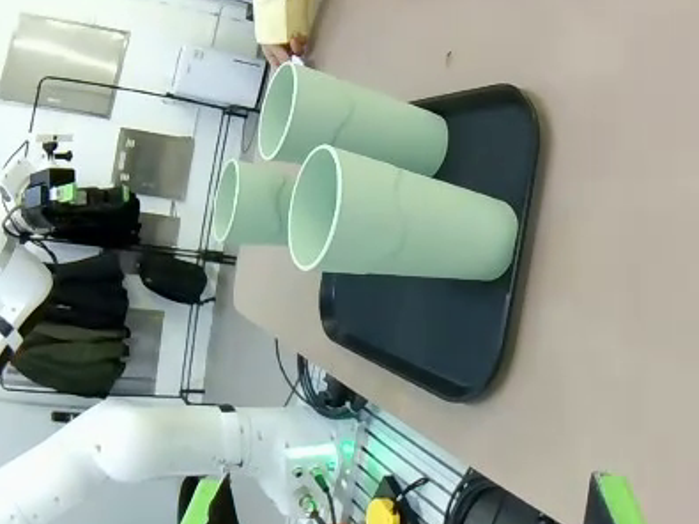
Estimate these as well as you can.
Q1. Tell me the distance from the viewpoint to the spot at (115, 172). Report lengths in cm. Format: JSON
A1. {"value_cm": 404.8}

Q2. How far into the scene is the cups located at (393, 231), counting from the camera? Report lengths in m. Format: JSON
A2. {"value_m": 0.424}

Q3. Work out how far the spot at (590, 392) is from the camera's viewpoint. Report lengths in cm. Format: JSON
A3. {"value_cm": 39.4}

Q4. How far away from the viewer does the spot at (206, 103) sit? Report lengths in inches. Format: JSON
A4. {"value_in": 165.1}

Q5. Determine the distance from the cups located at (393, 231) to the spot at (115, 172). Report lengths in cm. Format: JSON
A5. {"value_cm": 399.5}

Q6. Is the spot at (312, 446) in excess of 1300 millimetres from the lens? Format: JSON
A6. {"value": false}

